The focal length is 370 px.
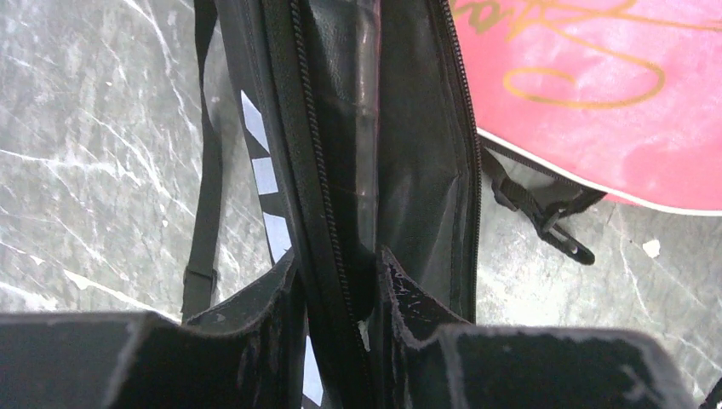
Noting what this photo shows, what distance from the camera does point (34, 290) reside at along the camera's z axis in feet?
0.931

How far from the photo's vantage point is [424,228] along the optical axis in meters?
0.159

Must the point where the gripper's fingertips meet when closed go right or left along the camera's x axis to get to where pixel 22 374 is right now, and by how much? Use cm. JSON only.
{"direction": "left", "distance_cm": 2.3}

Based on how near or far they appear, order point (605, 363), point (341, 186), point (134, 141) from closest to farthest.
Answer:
point (605, 363), point (341, 186), point (134, 141)

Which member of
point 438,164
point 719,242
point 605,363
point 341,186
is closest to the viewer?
point 605,363

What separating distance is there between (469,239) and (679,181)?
106 mm

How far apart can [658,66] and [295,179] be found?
177 mm

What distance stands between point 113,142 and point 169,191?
0.050m

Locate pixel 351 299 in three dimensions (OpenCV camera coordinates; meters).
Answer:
(-0.002, 0.026, 0.103)

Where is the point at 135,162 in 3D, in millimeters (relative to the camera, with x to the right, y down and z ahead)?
(-152, -30, 247)

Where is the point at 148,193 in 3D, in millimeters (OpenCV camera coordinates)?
(-145, -9, 250)

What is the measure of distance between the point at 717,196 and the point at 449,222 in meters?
0.132

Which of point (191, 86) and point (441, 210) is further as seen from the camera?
point (191, 86)

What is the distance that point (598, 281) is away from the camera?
0.709ft

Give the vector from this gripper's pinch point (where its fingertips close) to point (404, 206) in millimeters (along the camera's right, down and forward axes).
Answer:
(25, -18, 3)

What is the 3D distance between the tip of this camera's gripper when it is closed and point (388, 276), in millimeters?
47

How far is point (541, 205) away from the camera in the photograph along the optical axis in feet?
0.684

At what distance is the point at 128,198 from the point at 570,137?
0.276m

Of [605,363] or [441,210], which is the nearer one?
[605,363]

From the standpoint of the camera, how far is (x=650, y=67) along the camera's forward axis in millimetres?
165

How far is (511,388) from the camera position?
0.100 ft

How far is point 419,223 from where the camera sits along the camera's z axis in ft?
0.516

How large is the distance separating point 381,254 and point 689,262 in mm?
197

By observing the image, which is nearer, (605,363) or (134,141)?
(605,363)

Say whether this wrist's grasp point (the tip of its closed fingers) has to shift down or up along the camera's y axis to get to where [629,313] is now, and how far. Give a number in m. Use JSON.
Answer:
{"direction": "down", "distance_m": 0.046}

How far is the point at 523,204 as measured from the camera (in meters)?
0.202

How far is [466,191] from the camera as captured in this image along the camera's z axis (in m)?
0.160
